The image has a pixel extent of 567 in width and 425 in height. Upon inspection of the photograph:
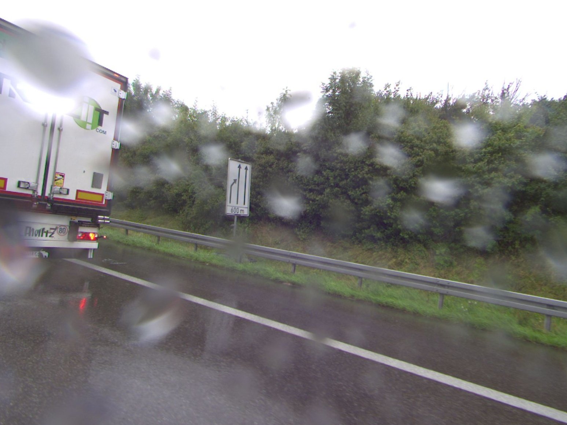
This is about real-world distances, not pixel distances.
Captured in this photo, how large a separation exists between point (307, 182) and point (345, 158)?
1885mm

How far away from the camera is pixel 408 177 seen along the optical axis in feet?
39.1

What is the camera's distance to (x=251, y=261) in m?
12.0

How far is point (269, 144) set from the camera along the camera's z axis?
54.7ft

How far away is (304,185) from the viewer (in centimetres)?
1472

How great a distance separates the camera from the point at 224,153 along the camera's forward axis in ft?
58.9

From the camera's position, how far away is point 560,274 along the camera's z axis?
32.7 ft

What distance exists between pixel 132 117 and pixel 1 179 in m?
2.60

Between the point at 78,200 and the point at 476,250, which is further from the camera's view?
the point at 476,250

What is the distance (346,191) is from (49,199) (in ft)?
31.0

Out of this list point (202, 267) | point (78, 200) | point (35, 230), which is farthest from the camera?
point (202, 267)

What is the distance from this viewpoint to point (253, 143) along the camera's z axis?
713 inches

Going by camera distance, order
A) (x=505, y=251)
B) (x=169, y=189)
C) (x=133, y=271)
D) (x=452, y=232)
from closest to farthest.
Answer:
1. (x=133, y=271)
2. (x=505, y=251)
3. (x=452, y=232)
4. (x=169, y=189)

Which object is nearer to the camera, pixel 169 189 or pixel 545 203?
pixel 545 203

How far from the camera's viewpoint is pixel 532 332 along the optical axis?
21.7 ft

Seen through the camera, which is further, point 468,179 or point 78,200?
point 468,179

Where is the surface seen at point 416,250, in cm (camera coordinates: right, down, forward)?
(457, 125, 1221)

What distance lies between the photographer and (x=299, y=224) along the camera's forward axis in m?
15.4

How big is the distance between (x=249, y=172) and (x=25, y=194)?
845 cm

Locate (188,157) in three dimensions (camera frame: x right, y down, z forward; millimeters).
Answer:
(-4796, -2636, 18614)

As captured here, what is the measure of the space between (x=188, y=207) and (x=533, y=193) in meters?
13.2

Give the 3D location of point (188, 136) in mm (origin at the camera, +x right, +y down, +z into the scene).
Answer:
(-4868, -3763, 19029)

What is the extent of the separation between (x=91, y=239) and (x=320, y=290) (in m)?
5.16
